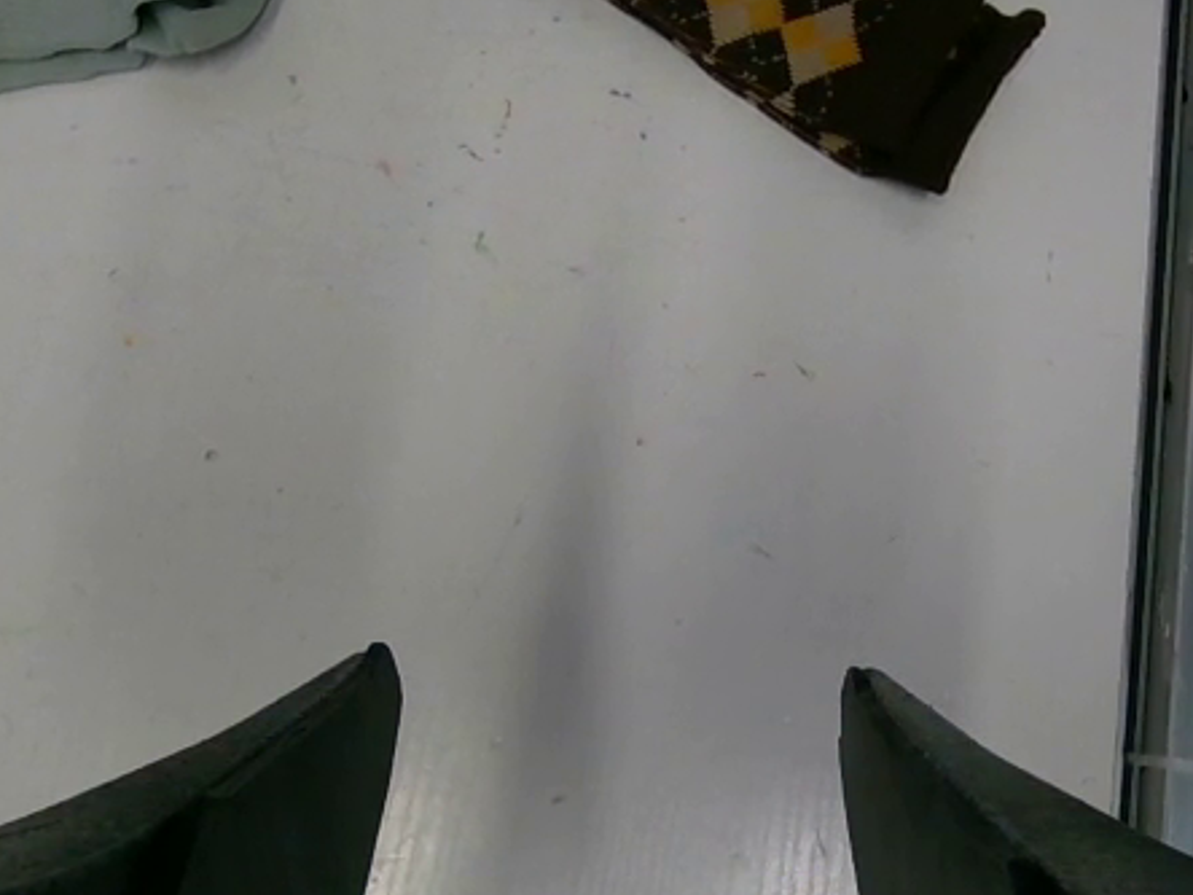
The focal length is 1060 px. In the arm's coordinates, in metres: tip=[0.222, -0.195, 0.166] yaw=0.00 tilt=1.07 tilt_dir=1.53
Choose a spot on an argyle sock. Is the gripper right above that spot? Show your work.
Argyle sock: at (845, 17)
Spot straight below the gripper: (604, 723)
Error right in the image ~ 0.073 m
Error up in the image ~ 0.224 m
Image right, in the arm's axes = (cos(yaw), sin(yaw)) = (cos(0.00), sin(0.00)) = (1.000, 0.000)
Image up, in the arm's axes = (-sin(yaw), cos(yaw)) = (0.000, 1.000)
Move = error right * image right + error up * image up = 0.073 * (1.000, 0.000) + 0.224 * (0.000, 1.000) = (0.073, 0.224) m
Goal = tip + move = (0.222, -0.195) + (0.073, 0.224) = (0.295, 0.029) m
Length of the move = sqrt(0.073**2 + 0.224**2) = 0.236 m
Lined up (within 0.02 m)? 0.236 >= 0.02, so no
